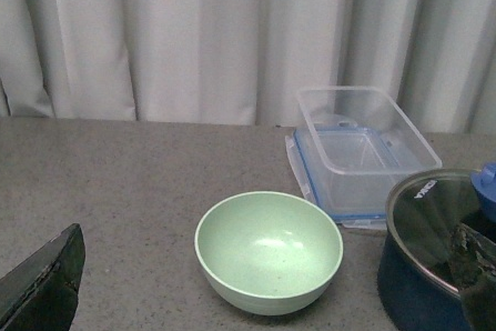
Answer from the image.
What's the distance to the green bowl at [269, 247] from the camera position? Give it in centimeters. 45.9 centimeters
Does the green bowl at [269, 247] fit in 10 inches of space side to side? yes
